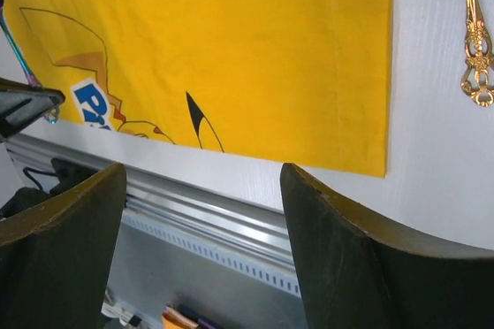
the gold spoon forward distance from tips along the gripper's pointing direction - 99mm.
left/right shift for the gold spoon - Right: 198mm.
